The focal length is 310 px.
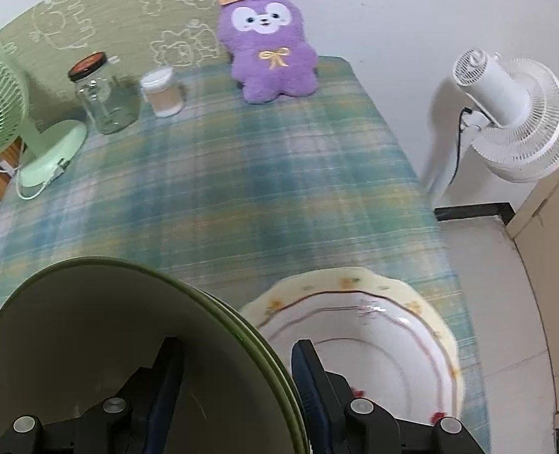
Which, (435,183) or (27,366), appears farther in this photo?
(435,183)

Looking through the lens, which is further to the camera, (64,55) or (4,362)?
(64,55)

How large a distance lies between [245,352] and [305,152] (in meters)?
0.349

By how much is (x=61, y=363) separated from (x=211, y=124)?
0.412 meters

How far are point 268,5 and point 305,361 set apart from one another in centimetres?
50.4

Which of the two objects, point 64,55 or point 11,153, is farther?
point 11,153

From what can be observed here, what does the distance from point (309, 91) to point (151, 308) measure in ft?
1.468

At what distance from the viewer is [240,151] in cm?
40.8

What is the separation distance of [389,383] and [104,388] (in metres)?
0.208

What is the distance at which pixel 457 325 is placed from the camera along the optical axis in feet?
0.857

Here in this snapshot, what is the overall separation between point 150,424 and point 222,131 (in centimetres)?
42.3

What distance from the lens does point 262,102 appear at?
462 mm

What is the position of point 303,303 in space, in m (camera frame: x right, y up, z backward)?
(0.020, -0.060, -0.238)

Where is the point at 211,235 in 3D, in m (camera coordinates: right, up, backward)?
(-0.075, -0.009, -0.336)

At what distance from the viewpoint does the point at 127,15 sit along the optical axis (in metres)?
0.411

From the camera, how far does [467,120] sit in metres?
0.527

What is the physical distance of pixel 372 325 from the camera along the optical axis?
0.762ft

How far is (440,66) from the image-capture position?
22.91 inches

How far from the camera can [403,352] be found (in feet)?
0.722

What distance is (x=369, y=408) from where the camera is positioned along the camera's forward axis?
2.81 inches

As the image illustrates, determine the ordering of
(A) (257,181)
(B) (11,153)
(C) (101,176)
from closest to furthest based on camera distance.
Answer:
(A) (257,181), (C) (101,176), (B) (11,153)

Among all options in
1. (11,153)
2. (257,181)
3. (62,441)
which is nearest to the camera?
(62,441)

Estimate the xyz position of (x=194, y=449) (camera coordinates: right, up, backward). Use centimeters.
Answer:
(-3.4, -9.6, -10.4)
